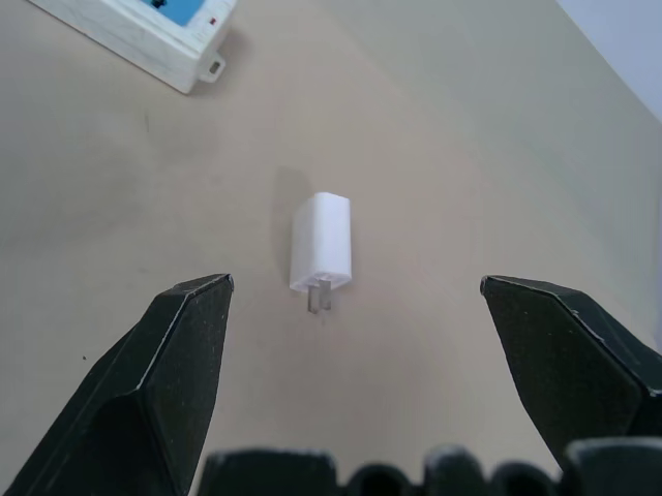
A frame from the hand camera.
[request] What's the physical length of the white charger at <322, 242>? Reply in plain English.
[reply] The object referred to as the white charger at <322, 242> is roughly 6 centimeters long.
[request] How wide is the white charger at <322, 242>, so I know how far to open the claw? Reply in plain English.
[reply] A grasp on the white charger at <322, 242> requires a jaw opening of about 3 centimeters.
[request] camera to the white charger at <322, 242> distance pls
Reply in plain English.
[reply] Along the camera's viewing axis, the white charger at <322, 242> is 21 centimeters out.
